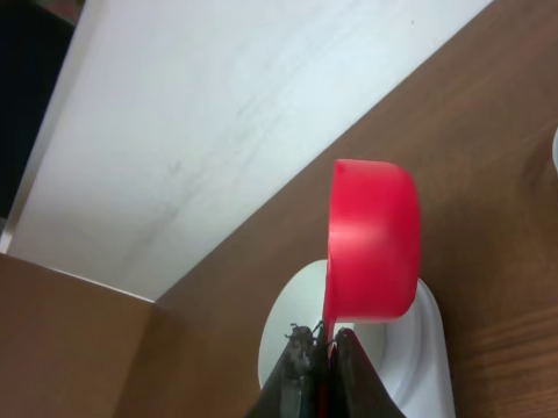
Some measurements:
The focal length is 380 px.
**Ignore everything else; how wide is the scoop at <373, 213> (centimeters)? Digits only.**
2.4

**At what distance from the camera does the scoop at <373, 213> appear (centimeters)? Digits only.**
9.5

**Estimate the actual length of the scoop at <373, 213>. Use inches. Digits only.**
1.7

